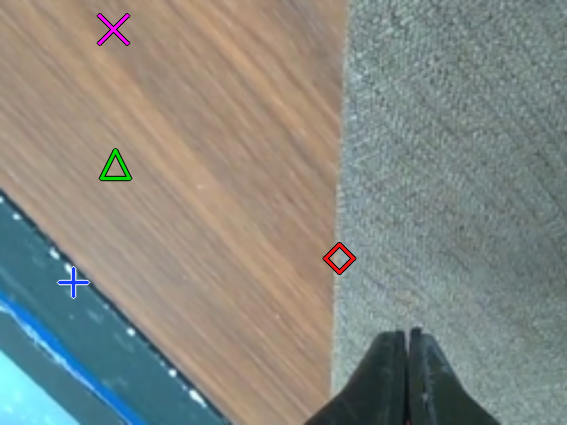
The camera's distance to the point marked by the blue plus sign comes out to 11 in.
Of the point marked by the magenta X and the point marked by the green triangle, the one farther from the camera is the point marked by the green triangle.
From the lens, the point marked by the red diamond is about 7 in away.
